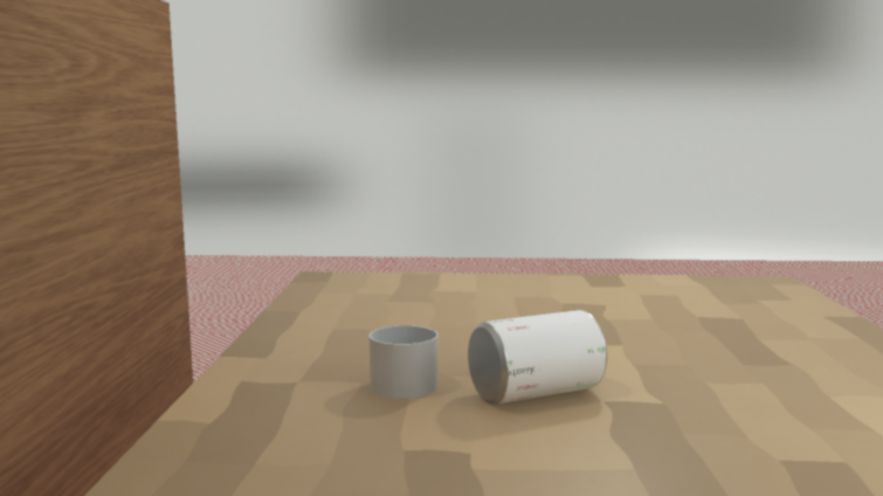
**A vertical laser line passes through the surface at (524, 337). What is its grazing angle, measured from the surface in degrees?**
roughly 49°

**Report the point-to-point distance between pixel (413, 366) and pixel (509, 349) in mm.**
roughly 96mm

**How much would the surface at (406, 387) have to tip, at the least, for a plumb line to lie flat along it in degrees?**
roughly 2°

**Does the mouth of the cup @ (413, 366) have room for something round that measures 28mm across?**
yep

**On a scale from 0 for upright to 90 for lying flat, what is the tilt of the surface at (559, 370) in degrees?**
roughly 5°

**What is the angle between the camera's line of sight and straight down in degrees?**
roughly 80°

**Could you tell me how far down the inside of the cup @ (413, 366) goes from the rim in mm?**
roughly 49mm

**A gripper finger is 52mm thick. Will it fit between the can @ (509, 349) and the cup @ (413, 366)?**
nope

